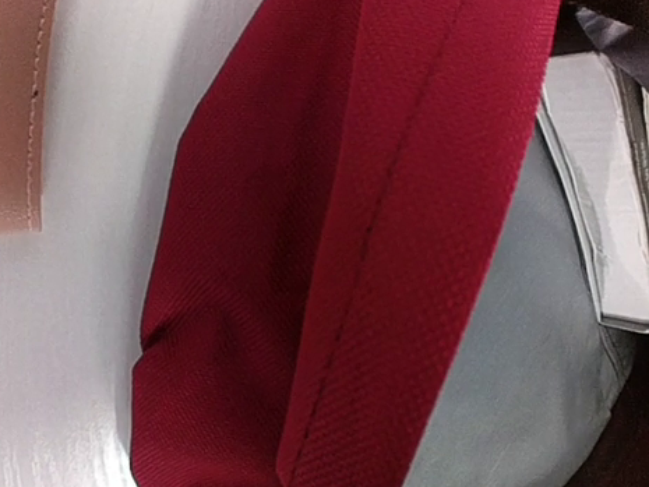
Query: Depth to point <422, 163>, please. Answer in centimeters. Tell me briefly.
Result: Point <422, 163> sits about 6.4 centimetres away.
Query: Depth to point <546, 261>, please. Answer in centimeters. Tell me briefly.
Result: Point <546, 261> sits about 17.1 centimetres away.
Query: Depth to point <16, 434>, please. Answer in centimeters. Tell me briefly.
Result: Point <16, 434> sits about 10.5 centimetres away.
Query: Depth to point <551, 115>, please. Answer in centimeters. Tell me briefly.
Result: Point <551, 115> sits about 15.5 centimetres away.
